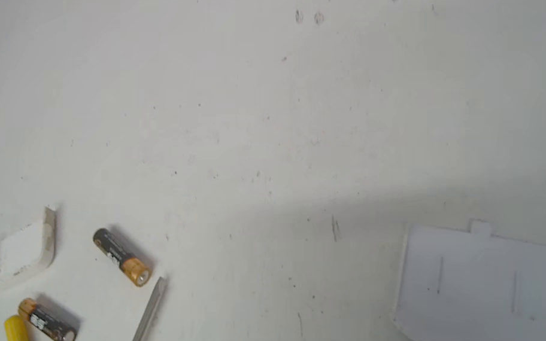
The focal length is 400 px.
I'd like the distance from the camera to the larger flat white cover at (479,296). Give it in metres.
0.153
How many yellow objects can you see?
There is one yellow object, partly in view.
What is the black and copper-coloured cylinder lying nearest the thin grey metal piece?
A battery
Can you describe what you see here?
A marked white surface has two black and copper batteries, a thin grey metal piece and a bit of something yellow at the lower left, with a white plastic piece at the left edge and a flat white panel at the lower right.
